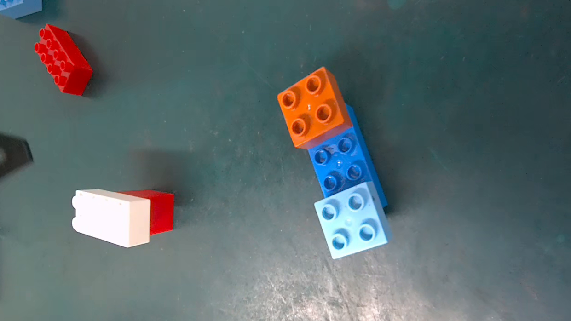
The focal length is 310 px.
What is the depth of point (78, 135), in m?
0.34
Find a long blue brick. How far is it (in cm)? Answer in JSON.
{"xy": [341, 163], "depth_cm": 18.9}
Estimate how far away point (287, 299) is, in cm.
23.5
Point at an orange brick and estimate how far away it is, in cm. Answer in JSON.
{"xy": [312, 107], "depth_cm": 17.6}
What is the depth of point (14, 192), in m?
0.41
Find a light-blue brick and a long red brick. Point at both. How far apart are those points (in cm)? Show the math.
Light-blue brick: pixel (351, 221), depth ≈ 16.9 cm
Long red brick: pixel (63, 61), depth ≈ 31.1 cm
Offset in the image plane ≈ 29.1 cm
Depth offset = 31.1 - 16.9 = 14.2 cm
Straight-line distance = √(offset in the image plane² + depth offset²) = √(29.1² + 14.2²) = 32.4 cm
